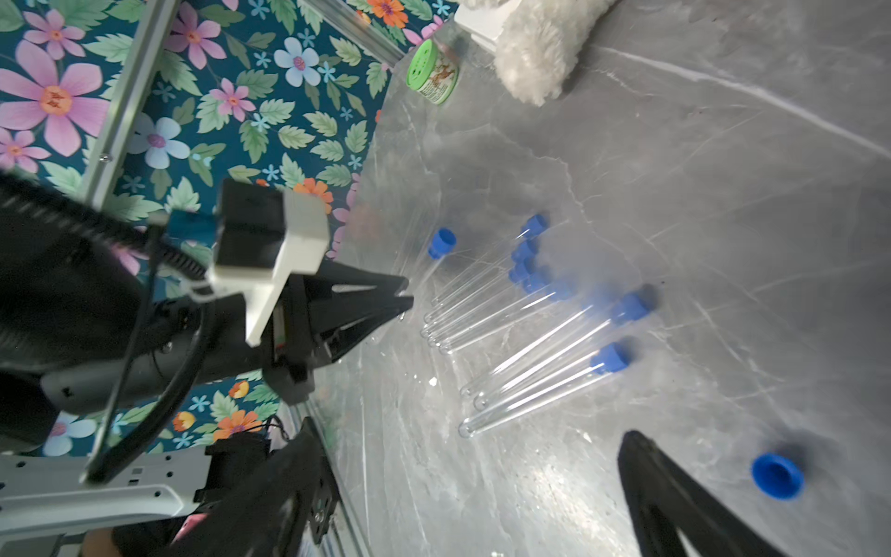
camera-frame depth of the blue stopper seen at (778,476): 13.3 centimeters.
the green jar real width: 7.2 centimeters.
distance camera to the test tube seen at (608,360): 19.4 centimeters.
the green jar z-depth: 44.8 centimeters.
